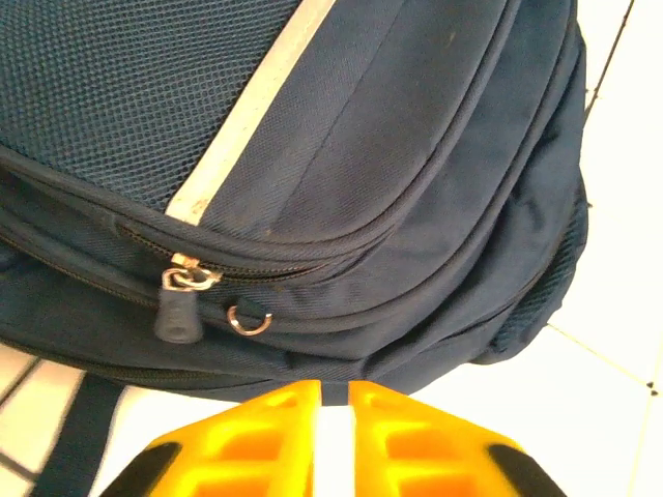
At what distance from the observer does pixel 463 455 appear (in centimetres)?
6.2

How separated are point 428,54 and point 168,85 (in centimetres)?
8.5

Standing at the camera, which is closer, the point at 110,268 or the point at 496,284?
the point at 110,268

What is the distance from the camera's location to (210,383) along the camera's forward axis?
16.8cm

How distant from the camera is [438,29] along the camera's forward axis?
14.1 cm

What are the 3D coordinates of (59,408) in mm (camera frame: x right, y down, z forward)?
(-123, 72, 185)

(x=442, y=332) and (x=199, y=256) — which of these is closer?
(x=199, y=256)

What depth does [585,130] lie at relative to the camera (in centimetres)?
30.6

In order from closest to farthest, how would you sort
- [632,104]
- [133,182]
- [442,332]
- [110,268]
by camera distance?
[133,182] < [110,268] < [442,332] < [632,104]

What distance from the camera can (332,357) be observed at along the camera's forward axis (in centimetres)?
15.2

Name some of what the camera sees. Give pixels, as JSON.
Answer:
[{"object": "metal ring", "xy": [249, 319]}]

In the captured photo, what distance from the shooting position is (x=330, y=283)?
131mm

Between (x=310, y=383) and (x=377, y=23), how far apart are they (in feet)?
0.38

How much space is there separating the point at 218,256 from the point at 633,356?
26.6 centimetres

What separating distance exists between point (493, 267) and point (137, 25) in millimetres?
159

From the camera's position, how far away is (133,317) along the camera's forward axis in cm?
14.3

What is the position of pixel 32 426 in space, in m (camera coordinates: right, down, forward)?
(-0.133, 0.078, 0.181)

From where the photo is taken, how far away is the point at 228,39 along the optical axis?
12.2 centimetres
